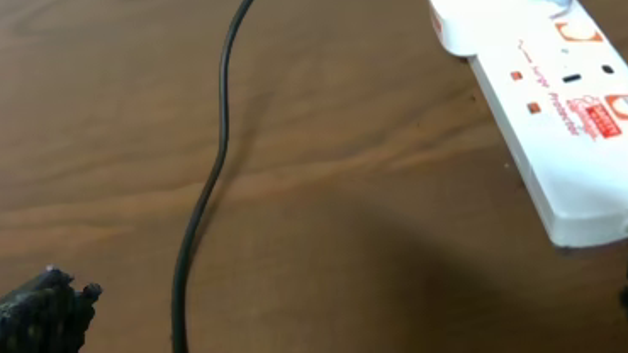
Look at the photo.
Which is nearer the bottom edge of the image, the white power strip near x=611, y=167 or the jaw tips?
the jaw tips
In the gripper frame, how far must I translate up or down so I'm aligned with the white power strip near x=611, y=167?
down: 4.2 cm
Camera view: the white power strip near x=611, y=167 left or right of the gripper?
right
